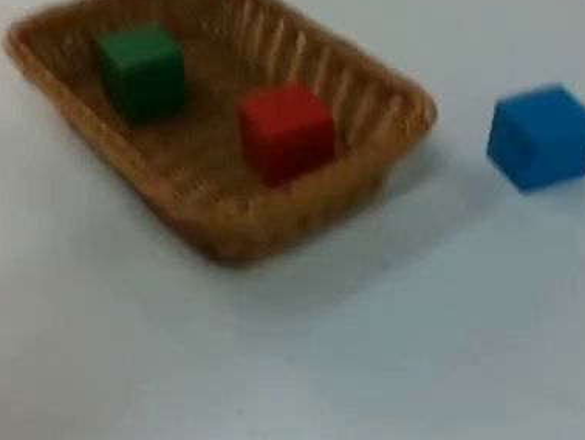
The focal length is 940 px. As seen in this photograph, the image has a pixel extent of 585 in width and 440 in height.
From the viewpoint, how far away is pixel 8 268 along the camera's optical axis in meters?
0.60

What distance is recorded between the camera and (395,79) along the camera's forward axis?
2.075 feet

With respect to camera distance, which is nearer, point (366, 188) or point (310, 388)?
point (310, 388)

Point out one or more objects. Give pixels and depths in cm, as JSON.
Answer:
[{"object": "basket", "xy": [228, 239], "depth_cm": 56.1}, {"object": "blue cube", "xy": [542, 135], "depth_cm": 61.5}]

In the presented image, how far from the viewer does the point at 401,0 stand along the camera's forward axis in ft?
2.75

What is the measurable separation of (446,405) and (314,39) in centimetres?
29.1

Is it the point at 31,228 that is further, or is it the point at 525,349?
the point at 31,228

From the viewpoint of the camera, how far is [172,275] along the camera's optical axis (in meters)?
0.59

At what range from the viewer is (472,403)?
51.7 cm

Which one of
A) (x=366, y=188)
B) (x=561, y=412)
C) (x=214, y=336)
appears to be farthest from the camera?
(x=366, y=188)

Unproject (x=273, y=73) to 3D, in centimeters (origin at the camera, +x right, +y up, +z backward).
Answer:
(-1.5, 11.1, -72.1)

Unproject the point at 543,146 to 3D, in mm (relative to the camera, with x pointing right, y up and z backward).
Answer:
(161, 47, -615)

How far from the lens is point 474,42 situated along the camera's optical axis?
2.579ft

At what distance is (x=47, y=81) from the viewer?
64.5cm

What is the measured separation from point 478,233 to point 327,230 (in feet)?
0.32

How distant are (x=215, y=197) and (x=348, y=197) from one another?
0.295 feet

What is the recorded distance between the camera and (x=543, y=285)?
1.910 feet

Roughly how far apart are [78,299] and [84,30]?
24.6 centimetres
